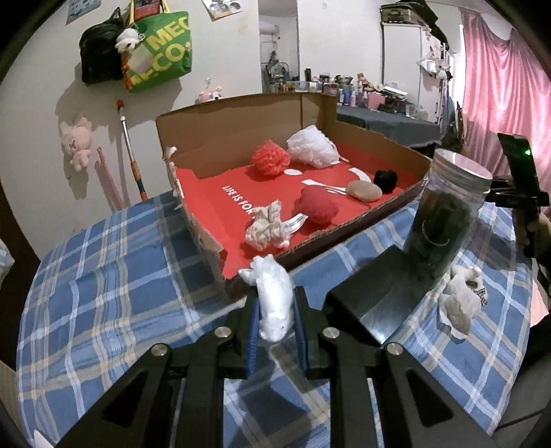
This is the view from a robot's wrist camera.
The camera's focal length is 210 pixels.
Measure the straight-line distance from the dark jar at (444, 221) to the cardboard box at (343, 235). 101 mm.
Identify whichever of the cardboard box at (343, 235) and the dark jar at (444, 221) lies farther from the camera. The cardboard box.
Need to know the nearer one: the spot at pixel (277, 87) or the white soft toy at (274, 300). The white soft toy at (274, 300).
